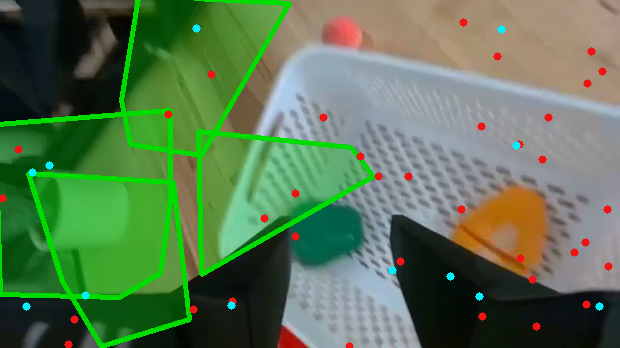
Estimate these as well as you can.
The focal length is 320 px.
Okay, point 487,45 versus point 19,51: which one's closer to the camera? Pretty sure it's point 19,51.
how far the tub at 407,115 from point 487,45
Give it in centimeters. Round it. Roughly 7 centimetres.
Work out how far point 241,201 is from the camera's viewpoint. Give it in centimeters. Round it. Depth: 20 centimetres.
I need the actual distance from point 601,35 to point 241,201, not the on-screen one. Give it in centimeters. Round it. 23 centimetres or so.
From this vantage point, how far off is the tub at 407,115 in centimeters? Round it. 22 centimetres, roughly.
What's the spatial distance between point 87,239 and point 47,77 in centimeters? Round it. It comes to 29 centimetres.
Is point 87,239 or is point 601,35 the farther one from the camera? Point 87,239, I'd say.
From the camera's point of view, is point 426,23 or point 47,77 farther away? It would be point 426,23.
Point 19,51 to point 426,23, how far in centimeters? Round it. Around 26 centimetres, point to point.
